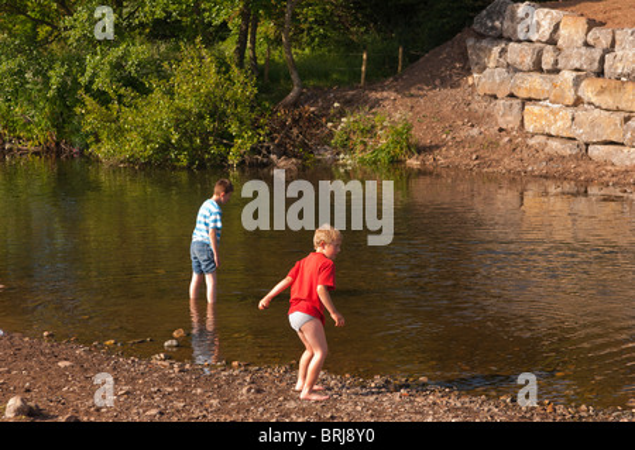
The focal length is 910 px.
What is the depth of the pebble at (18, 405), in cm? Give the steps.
Edge pixels: (4, 409), (33, 409)
Physical size ≈ 24.3 cm
Size in pixels = 33 - 4 = 29 px
Distance from the camera = focal length · physical size / size in pixels = 910 · 24.3 / 29 = 762.5 cm
